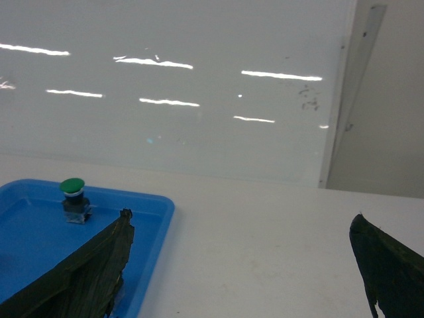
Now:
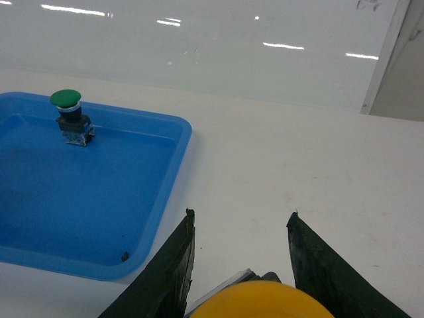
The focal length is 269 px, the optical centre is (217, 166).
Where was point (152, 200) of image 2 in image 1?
[139, 270]
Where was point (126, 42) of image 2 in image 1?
[122, 134]
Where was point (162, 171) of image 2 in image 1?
[148, 245]
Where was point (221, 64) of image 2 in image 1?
[200, 150]
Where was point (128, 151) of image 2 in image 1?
hidden
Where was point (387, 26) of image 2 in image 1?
[328, 121]
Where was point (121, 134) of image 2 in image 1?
[114, 212]
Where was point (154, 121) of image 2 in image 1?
[143, 201]
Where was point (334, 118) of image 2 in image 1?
[296, 192]
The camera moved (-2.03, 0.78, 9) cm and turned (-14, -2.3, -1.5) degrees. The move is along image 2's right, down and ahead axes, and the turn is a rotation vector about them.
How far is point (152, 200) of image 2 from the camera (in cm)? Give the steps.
Same point in image 1: (139, 270)
Lens distortion: small
Without the rotation = (139, 270) rotated by (14, 2.3, 1.5) degrees = (153, 197)
Disparity in y = 197 - 200 = -3 px, too small to triangulate
Estimated depth ≈ 33.8 cm
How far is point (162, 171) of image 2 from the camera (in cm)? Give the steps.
Same point in image 1: (148, 245)
Lens distortion: small
Without the rotation = (148, 245) rotated by (14, 2.3, 1.5) degrees = (161, 175)
Disparity in y = 175 - 171 = 4 px, too small to triangulate
Estimated depth ≈ 37.5 cm
